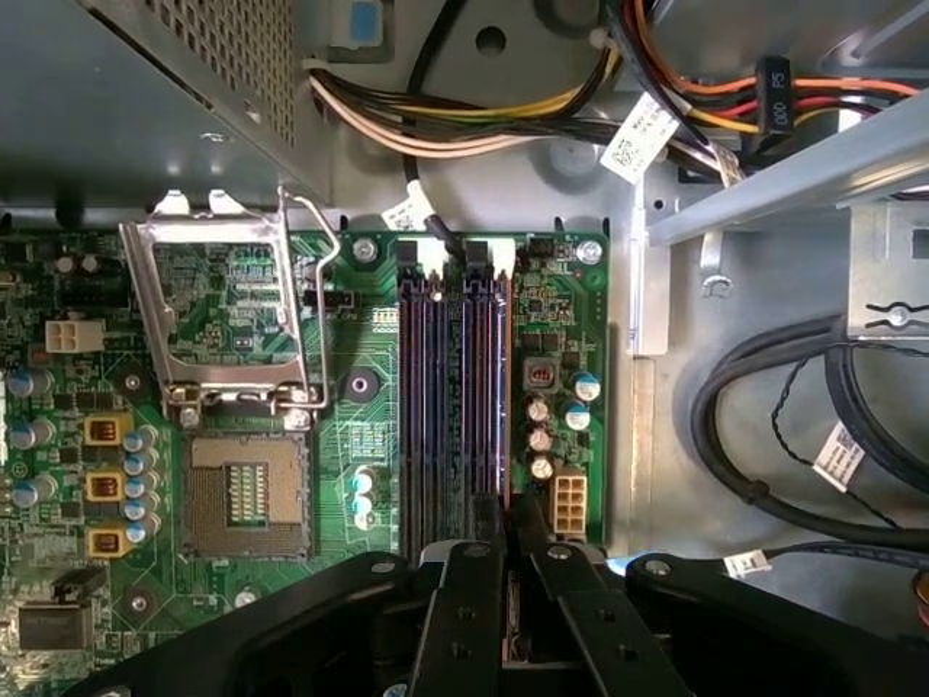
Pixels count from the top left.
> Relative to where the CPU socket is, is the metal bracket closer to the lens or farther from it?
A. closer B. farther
A
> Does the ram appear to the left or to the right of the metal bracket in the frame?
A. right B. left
B
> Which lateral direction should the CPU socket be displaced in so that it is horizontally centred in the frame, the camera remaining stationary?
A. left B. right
B
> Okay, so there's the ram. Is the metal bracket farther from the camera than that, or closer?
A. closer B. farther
A
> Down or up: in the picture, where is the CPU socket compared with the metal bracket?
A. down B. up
A
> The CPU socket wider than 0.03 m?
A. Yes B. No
A
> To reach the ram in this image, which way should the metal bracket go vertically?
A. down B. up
A
